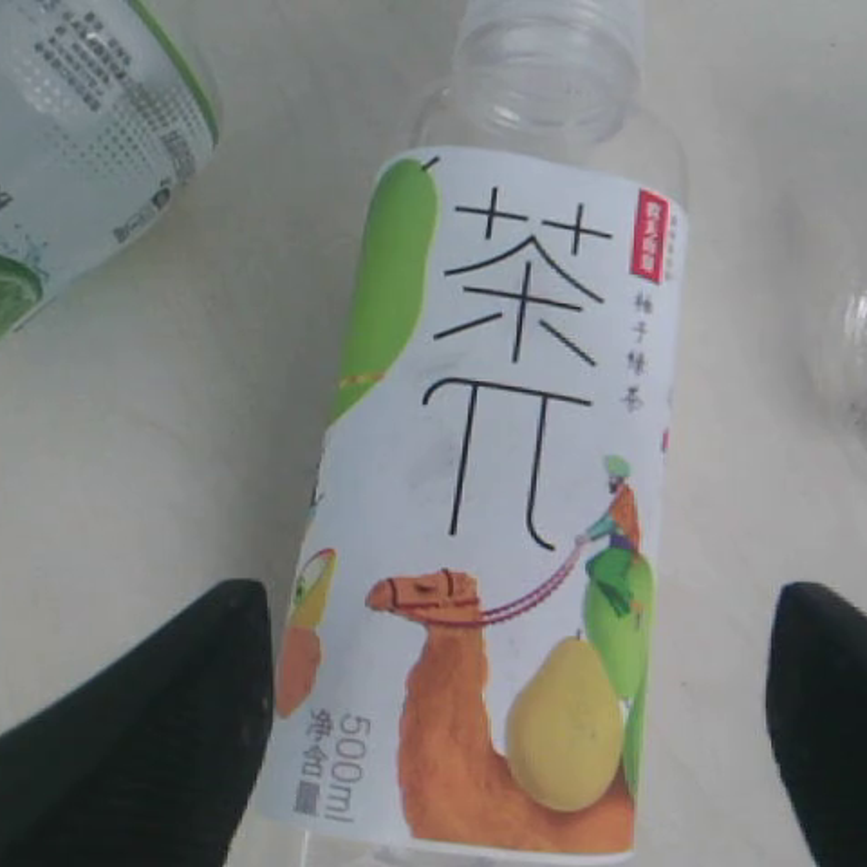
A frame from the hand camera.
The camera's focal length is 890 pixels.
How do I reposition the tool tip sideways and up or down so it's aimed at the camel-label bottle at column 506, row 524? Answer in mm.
left: 3; up: 7
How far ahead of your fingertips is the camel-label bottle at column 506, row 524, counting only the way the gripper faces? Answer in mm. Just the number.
21
